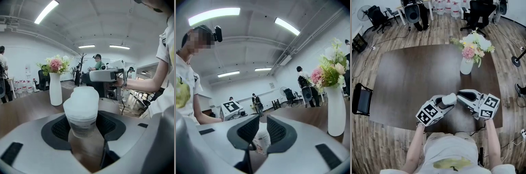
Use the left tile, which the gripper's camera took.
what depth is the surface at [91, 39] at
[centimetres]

about 296.8 centimetres

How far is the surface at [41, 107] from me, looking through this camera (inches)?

about 10.4 inches

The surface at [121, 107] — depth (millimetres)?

about 1674 millimetres

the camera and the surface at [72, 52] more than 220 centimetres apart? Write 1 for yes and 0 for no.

1

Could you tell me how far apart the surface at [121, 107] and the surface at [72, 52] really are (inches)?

about 215.7 inches

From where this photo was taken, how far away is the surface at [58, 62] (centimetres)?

about 22.8 centimetres

